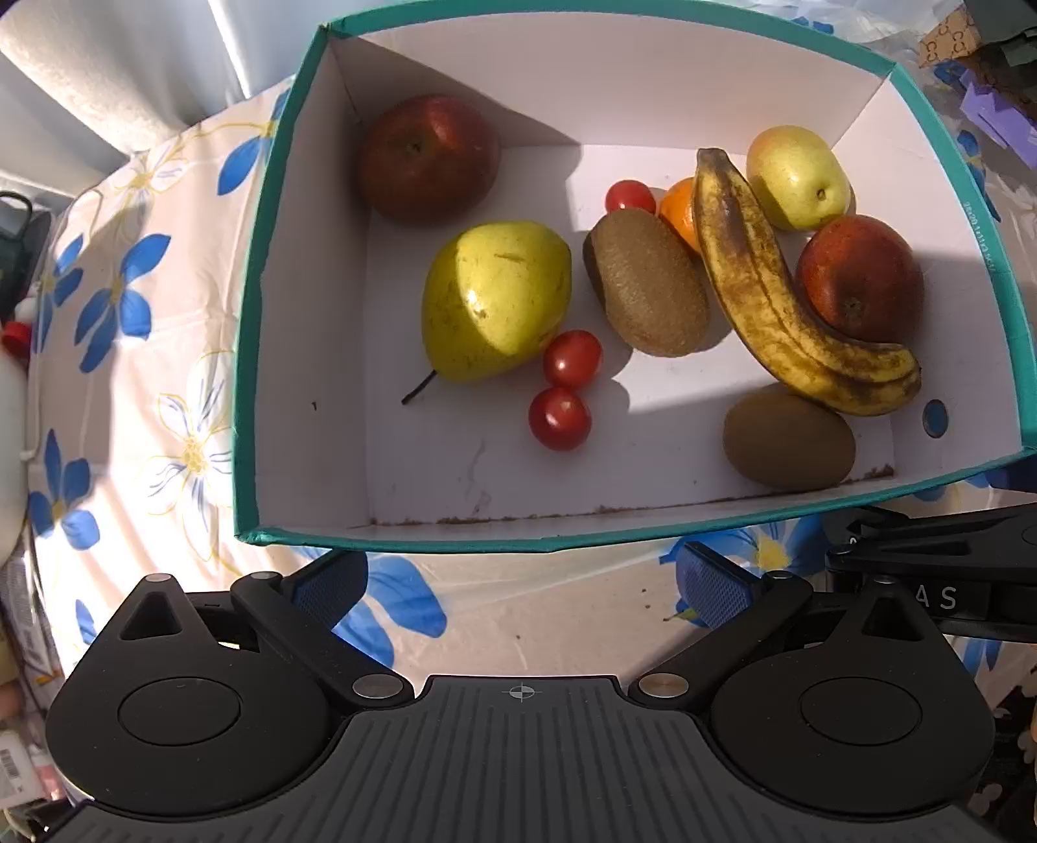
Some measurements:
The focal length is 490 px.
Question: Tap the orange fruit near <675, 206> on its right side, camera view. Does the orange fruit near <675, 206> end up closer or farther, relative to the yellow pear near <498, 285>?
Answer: closer

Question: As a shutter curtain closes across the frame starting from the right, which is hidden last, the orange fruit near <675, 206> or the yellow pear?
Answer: the yellow pear

